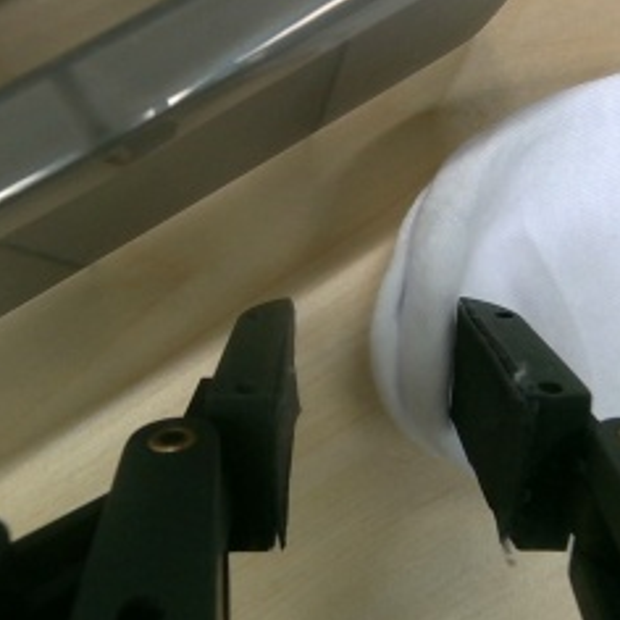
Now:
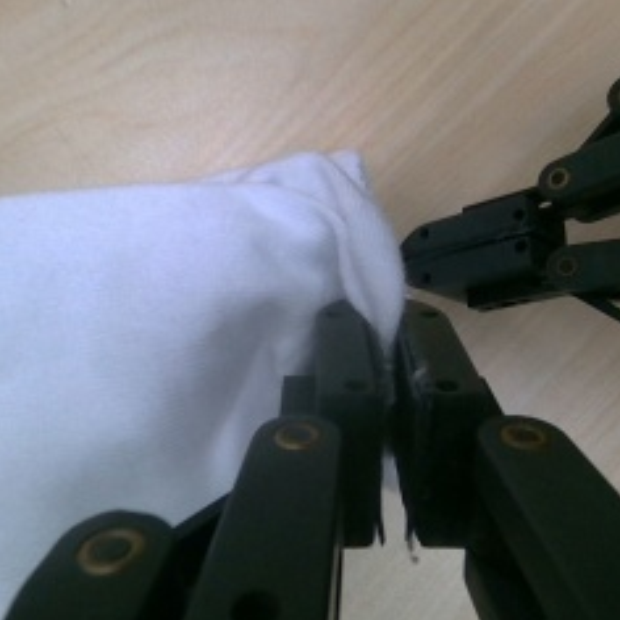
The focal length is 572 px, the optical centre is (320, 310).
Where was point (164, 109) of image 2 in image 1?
out of view
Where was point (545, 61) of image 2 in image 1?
out of view
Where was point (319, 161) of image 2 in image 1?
out of view
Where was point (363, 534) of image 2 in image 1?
on the gripper
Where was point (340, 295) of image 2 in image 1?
out of view
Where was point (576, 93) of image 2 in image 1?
out of view
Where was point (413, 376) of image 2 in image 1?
on the gripper
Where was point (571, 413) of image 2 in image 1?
out of view
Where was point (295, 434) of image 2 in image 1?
on the gripper
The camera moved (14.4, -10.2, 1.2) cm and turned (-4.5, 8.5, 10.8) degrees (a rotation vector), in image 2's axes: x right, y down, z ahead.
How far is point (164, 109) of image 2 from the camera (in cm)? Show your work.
In image 1: out of view, so can't triangulate
Depth ~ 15.3 cm
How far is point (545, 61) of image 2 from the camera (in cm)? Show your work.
In image 1: out of view, so can't triangulate
Depth ~ 18.4 cm
